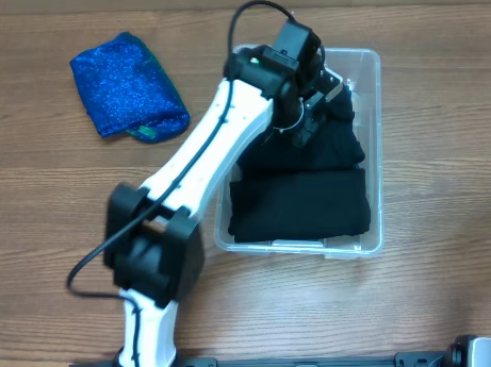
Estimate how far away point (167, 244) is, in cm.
46.4
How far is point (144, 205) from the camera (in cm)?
50.0
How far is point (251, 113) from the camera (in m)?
0.539
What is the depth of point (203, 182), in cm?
49.1
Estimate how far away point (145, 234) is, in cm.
51.7
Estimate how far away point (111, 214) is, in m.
0.474
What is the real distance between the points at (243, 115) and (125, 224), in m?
0.171
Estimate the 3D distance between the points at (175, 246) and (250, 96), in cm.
19.1
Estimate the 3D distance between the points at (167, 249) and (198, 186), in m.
0.068
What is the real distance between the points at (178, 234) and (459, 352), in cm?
47.5
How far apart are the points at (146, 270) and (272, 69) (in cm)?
26.6
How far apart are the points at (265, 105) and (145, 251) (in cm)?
20.5
